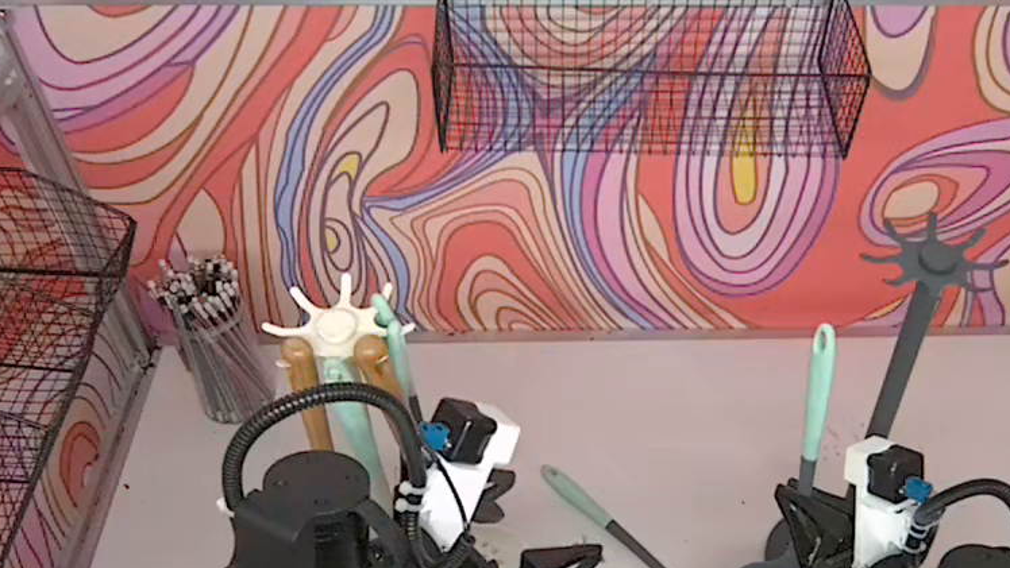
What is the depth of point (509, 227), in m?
1.145
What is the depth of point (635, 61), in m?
0.996
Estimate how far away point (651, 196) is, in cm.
112.1
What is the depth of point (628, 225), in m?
1.150
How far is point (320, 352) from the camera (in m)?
0.660
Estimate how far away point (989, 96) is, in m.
1.029
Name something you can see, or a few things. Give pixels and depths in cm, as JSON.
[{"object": "cream skimmer wooden handle", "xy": [371, 356], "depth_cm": 65.0}, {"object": "grey skimmer mint handle", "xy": [396, 335], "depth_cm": 67.5}, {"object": "cream utensil rack stand", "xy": [339, 327], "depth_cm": 67.7}]
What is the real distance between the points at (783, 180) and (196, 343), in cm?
66.3
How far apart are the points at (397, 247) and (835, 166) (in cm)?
50.6
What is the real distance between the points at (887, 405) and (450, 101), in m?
0.477
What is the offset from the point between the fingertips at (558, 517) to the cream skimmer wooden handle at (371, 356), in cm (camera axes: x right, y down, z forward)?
-12.2, -10.9, -3.8
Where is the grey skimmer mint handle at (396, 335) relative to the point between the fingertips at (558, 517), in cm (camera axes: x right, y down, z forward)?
-11.0, -12.5, -1.4
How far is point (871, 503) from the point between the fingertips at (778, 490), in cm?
11.9
